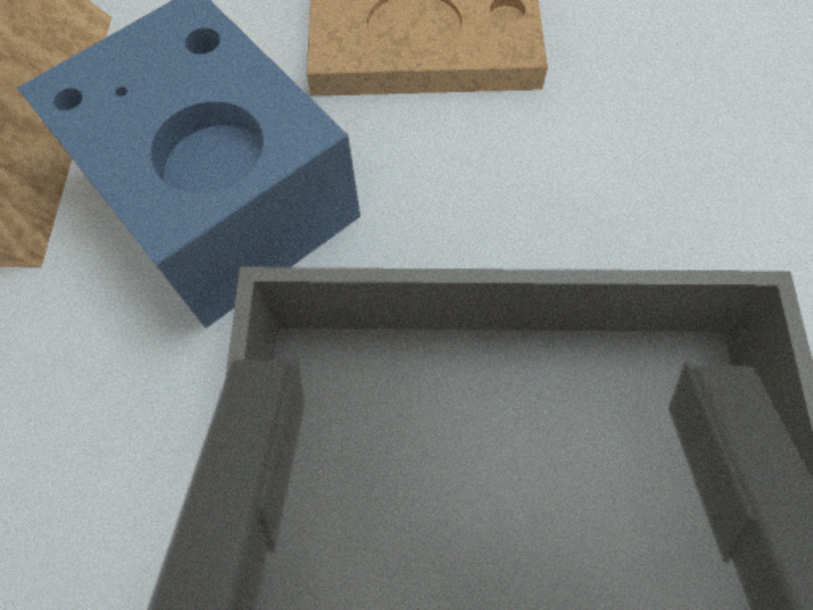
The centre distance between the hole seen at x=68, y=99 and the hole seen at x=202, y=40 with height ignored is 5.0 centimetres.
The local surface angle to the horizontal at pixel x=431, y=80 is 90 degrees.
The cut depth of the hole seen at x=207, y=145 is 1.2 centimetres.
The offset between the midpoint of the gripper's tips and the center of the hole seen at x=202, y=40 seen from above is 17.2 centimetres.
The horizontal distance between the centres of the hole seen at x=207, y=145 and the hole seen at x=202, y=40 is 4.7 centimetres.
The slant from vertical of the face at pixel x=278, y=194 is 0 degrees.
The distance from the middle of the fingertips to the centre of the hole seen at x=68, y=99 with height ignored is 17.9 centimetres.
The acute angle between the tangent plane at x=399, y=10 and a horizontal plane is 0 degrees.
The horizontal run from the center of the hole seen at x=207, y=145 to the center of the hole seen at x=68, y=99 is 5.4 centimetres.
